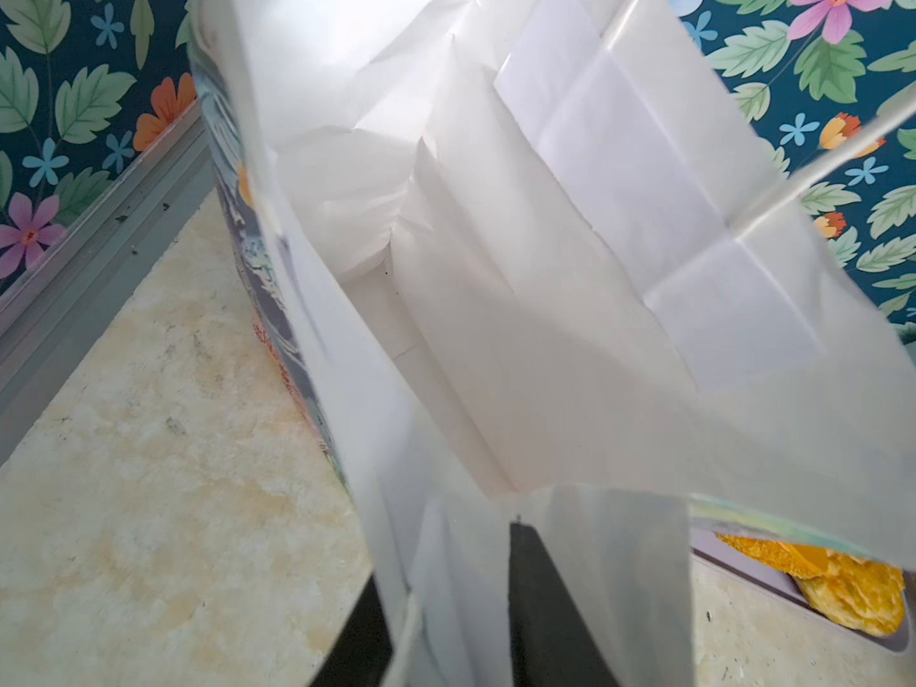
Q: Robot, how far forward along the approach axis is the lavender tray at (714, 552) from your fingertips? In inches, please.
A: Approx. 6.7 inches.
Q: What's the left-right and up-down distance between where the gripper is pointing and the lavender tray? In inches, please.
A: Right: 8.1 inches; down: 9.8 inches.
